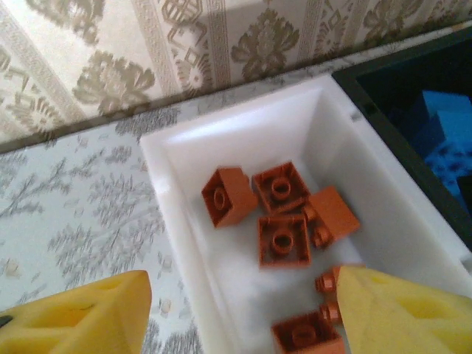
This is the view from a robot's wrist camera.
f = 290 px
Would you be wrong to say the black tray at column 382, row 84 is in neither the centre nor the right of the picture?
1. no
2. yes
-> 2
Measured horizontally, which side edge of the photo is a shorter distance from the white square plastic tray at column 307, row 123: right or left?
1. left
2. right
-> 2
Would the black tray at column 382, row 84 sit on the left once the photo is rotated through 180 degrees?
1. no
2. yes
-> 2
